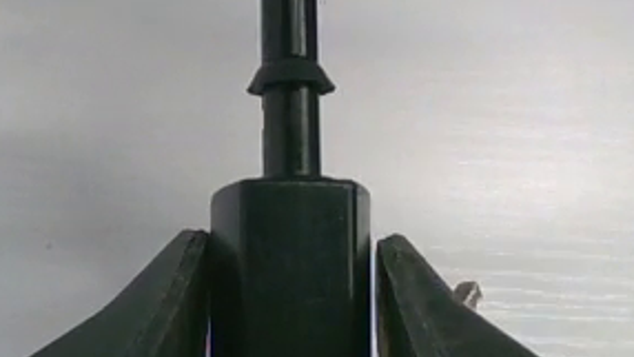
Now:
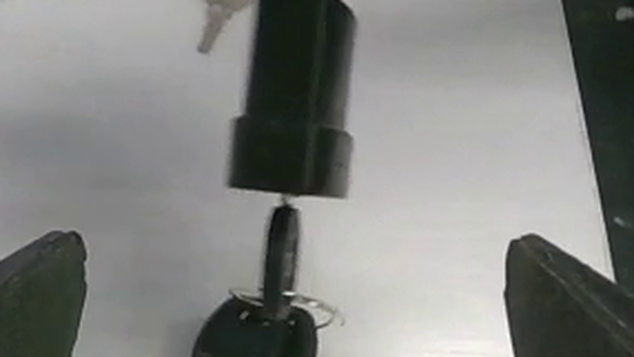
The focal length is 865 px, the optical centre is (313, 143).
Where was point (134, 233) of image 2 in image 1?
[88, 93]
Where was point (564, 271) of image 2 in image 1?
on the gripper
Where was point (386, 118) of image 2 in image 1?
out of view
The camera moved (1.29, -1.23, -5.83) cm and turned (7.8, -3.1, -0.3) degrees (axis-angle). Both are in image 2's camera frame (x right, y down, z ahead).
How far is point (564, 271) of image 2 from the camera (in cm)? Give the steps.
In image 1: it moves with the camera, so can't triangulate
Depth ~ 12.3 cm
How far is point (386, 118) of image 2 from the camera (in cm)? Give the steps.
In image 1: out of view, so can't triangulate
Depth ~ 31.5 cm
